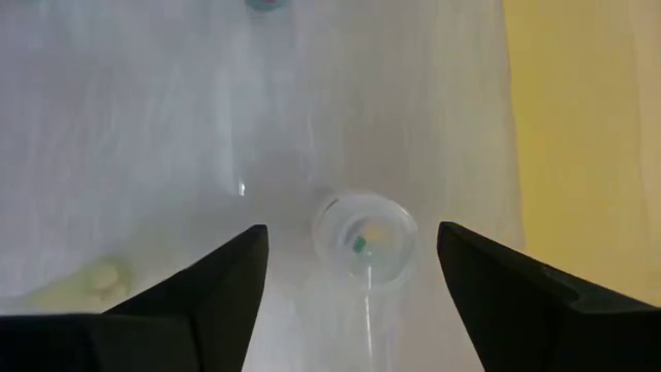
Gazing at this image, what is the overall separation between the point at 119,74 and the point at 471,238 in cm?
16.4

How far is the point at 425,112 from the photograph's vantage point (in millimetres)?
168

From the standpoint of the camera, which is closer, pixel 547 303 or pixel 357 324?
pixel 547 303

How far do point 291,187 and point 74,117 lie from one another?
10.4 cm

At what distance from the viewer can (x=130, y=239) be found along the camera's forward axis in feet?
0.508

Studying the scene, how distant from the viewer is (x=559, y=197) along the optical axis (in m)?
0.175

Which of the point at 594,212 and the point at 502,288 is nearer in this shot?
the point at 502,288

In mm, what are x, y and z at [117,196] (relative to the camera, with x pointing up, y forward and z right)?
(-4, 154, -99)

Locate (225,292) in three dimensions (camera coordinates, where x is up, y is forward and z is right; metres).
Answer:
(-0.022, 0.070, -0.022)

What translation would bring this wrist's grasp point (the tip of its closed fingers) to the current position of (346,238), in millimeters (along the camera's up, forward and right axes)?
(-6, 56, -3)

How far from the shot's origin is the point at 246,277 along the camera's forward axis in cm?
8.1

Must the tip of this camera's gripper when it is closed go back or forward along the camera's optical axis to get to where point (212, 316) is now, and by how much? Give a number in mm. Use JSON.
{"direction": "back", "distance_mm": 45}

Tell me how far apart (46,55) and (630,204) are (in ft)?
0.985

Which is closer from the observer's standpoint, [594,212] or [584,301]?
[584,301]

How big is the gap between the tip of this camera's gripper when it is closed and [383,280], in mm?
67

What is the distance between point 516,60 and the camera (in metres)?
0.171

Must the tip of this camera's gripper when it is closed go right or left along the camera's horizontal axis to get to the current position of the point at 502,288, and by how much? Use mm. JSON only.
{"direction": "right", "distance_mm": 29}

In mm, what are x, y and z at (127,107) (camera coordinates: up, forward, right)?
(37, 154, -94)

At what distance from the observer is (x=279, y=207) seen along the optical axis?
16.2 centimetres

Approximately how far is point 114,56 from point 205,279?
0.137 m

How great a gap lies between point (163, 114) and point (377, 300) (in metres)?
0.137

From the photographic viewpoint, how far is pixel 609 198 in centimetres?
17.7

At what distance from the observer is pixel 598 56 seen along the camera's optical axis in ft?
0.575

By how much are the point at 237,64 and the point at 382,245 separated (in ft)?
0.369

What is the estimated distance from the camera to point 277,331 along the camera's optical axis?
0.163 metres
